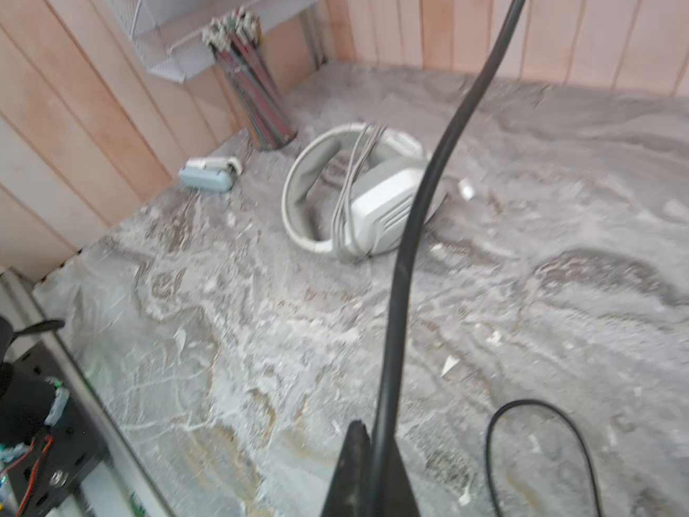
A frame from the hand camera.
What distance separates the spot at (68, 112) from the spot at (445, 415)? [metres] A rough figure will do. 0.68 metres
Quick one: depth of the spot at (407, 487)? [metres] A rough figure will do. 0.07 metres
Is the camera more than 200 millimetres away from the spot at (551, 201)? yes
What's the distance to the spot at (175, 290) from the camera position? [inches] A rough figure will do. 18 inches
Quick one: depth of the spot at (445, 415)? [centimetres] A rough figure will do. 30 centimetres
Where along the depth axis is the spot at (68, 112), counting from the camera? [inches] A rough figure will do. 23 inches
